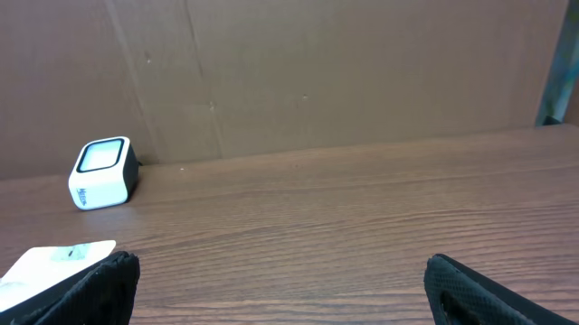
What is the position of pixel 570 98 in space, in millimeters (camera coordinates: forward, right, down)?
(596, 580, -128)

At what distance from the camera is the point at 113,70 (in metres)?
0.579

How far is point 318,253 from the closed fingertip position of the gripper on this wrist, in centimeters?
27.3

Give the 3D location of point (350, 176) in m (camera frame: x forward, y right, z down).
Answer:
(0.512, 0.111, 0.026)

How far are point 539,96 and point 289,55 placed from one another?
1.702 feet

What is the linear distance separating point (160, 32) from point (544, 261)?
0.659 meters

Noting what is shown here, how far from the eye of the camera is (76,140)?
649 mm

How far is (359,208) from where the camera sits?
0.427m

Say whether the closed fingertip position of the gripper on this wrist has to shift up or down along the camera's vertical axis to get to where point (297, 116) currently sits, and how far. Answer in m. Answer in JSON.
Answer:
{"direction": "up", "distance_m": 0.130}

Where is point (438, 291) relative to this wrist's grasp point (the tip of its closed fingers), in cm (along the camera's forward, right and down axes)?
(-0.7, 4.6, 0.4)

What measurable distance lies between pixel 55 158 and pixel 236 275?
0.598 metres

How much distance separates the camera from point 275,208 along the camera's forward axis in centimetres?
44.9

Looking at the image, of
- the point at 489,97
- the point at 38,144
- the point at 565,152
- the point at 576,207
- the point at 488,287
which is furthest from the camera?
the point at 38,144

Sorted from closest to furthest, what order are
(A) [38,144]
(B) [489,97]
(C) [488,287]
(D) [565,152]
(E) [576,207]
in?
(C) [488,287] → (E) [576,207] → (D) [565,152] → (B) [489,97] → (A) [38,144]

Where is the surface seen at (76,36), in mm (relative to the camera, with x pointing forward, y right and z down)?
(553, -401, -238)

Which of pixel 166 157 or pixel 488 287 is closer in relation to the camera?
pixel 488 287

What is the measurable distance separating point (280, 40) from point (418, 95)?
0.298 m

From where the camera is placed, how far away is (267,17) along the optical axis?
21.05 inches

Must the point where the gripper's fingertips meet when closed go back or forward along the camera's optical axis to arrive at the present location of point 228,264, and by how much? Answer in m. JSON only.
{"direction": "forward", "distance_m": 0.260}

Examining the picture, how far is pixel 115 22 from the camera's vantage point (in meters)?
0.540

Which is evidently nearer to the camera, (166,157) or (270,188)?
(270,188)

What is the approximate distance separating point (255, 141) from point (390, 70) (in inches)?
12.17

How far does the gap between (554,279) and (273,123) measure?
485 millimetres

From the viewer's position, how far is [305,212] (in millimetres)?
433

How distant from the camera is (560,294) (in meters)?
0.269

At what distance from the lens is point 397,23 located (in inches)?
21.18

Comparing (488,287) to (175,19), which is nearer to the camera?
(488,287)
